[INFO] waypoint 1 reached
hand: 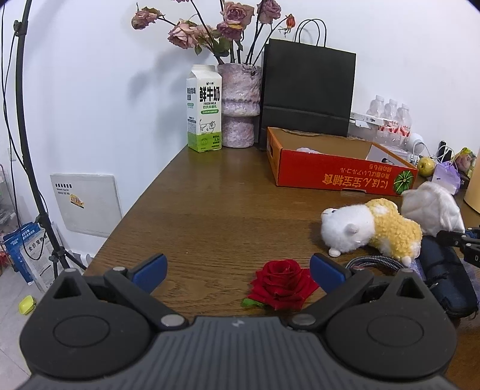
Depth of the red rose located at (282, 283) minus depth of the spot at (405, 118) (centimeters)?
-42.9 cm

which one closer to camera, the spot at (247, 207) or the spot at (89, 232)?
the spot at (247, 207)

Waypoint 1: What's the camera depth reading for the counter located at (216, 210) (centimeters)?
32.3 cm

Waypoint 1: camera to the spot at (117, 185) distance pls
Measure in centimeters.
81.9 cm

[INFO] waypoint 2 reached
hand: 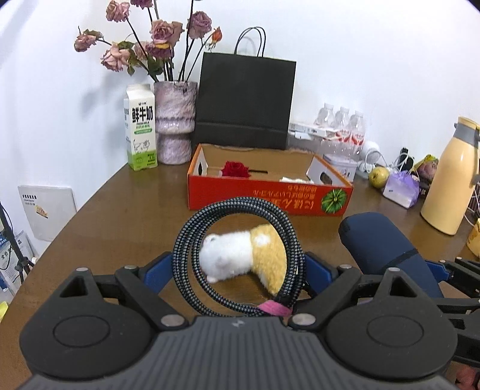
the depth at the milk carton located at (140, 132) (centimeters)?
52.4 cm

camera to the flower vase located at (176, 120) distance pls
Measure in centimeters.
54.7 cm

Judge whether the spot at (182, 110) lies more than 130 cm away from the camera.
no

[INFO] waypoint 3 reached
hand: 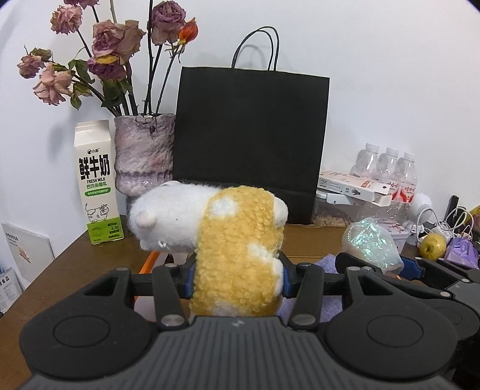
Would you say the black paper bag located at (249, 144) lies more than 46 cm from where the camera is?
no

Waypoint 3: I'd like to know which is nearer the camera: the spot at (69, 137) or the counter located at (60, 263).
the counter located at (60, 263)

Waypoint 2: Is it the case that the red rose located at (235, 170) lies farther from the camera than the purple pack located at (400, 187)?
no

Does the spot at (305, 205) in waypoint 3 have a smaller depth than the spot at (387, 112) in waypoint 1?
yes

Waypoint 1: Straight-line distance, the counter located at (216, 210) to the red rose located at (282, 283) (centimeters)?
17.6 cm

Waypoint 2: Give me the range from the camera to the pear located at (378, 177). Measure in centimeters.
59.2 cm

